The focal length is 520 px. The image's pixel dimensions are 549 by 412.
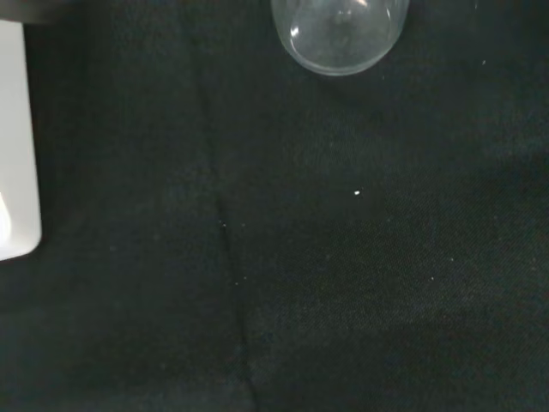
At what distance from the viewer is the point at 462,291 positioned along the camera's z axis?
0.18 m

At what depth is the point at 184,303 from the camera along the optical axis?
0.18m

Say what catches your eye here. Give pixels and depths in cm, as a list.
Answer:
- scale (16,163): 17.9 cm

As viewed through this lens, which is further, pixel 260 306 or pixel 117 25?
pixel 117 25

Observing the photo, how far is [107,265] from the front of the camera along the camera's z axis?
0.622 ft

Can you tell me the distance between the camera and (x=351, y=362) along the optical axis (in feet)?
0.57

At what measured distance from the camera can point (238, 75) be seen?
207mm

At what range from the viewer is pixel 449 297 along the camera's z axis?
0.581ft

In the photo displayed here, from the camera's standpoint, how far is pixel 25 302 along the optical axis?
0.618ft

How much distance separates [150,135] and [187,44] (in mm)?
41

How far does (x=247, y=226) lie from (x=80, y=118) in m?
0.08

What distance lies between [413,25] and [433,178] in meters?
0.06

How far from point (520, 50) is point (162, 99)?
0.14 meters

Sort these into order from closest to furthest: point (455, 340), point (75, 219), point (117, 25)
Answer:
point (455, 340), point (75, 219), point (117, 25)

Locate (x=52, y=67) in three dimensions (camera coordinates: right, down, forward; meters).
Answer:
(-0.091, -0.057, 0.215)

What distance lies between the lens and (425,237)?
0.18 meters

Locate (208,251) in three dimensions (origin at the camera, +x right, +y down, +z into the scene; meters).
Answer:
(-0.025, 0.016, 0.188)

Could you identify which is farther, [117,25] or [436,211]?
[117,25]
